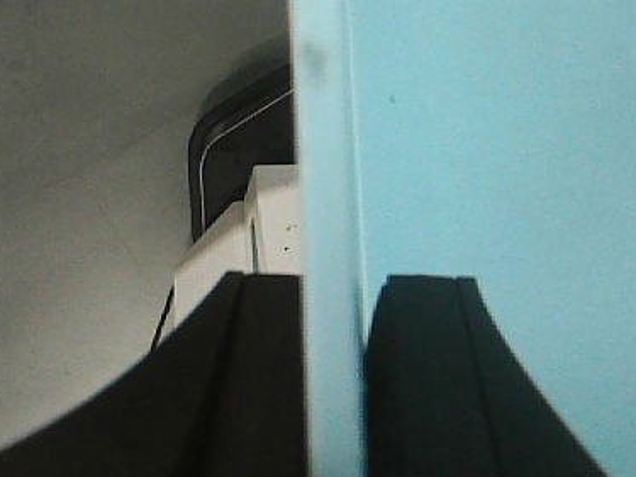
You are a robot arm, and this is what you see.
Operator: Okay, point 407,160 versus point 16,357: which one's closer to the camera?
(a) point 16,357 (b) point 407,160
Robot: b
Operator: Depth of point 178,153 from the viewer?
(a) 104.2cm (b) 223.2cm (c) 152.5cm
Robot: a
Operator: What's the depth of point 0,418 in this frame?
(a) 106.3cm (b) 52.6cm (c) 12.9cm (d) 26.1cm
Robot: a
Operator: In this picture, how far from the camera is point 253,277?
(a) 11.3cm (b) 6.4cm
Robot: a
